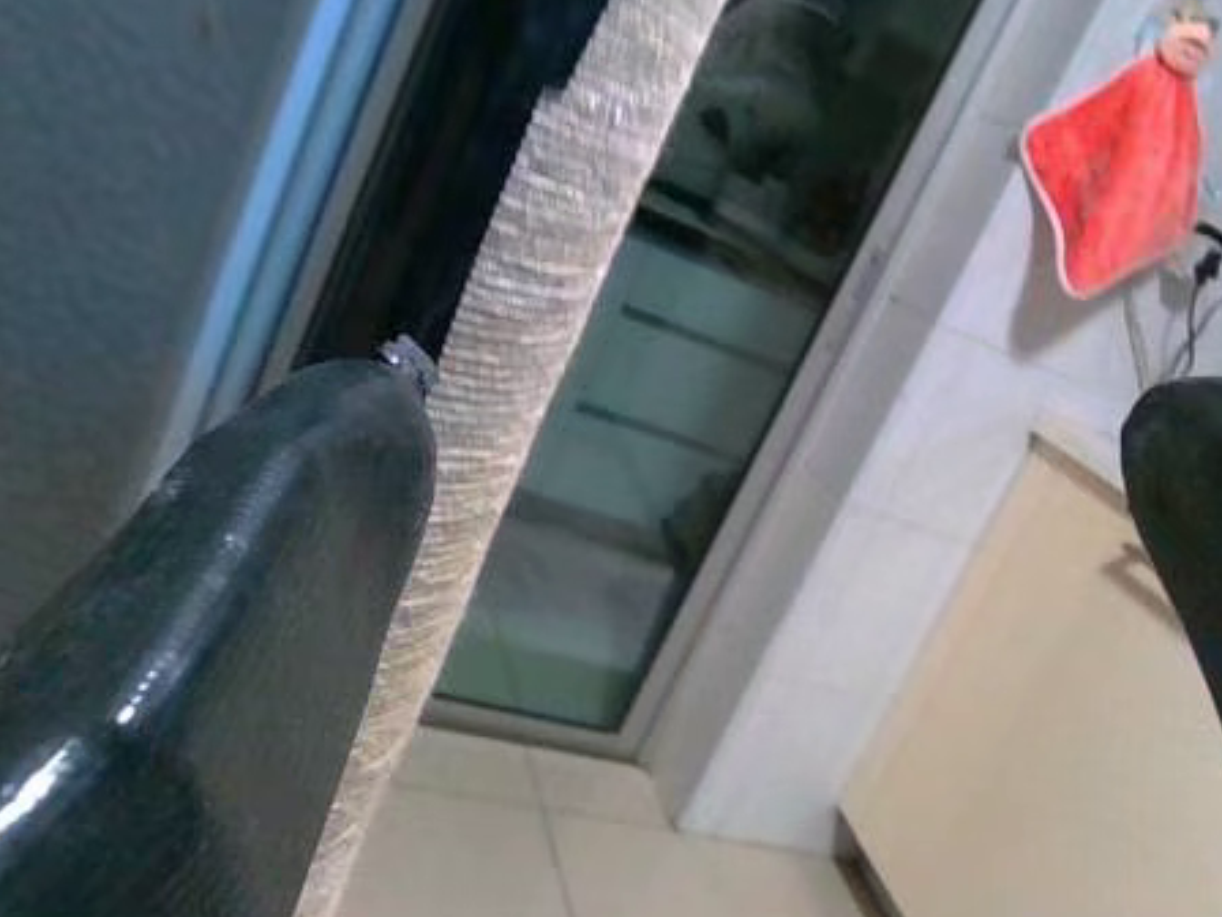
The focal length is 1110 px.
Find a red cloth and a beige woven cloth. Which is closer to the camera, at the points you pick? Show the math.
Red cloth: at (1114, 162), depth ≈ 109.8 cm
Beige woven cloth: at (593, 143), depth ≈ 12.6 cm
Compare the depths: 12.6 < 109.8
Closer: beige woven cloth
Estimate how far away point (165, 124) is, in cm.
10.3
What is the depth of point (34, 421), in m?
0.108
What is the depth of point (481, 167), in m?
0.120
